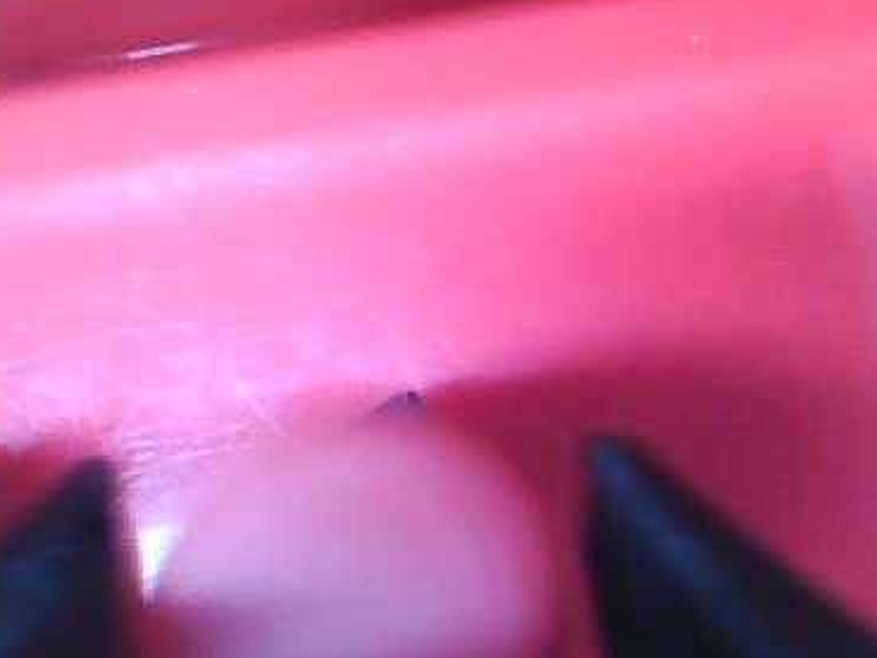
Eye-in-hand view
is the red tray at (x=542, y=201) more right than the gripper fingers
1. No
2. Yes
2
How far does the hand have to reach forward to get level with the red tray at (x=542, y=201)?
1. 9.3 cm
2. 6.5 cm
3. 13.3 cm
2
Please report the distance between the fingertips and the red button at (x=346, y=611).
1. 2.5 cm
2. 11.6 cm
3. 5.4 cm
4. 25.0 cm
1
